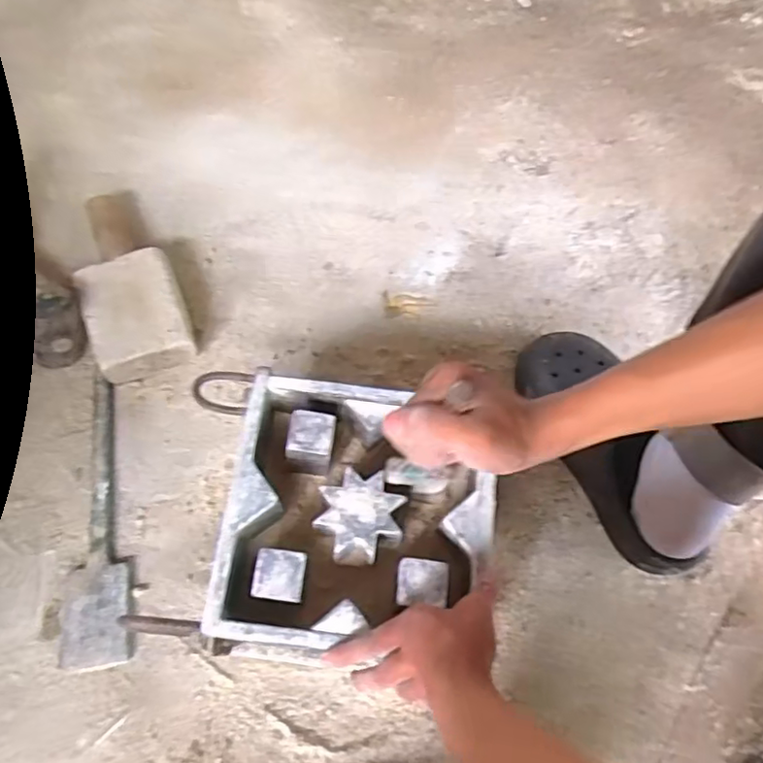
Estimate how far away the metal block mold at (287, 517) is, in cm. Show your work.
Endpoints: (122, 623), (496, 478)
True span ≈ 36.6 cm
Span in pixels = √((496 − 122)² + (623 − 478)²) = 401 px
Focal length ≈ 610 px
Depth = focal length × true span ÷ span in pixels = 610 × 36.6 ÷ 401 = 55.7 cm
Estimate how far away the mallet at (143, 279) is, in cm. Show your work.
Endpoints: (92, 197), (151, 375)
True span ≈ 22.3 cm
Span in pixels = √((151 − 92)² + (375 − 197)²) = 188 px
Depth = focal length × true span ÷ span in pixels = 610 × 22.3 ÷ 188 = 72.4 cm
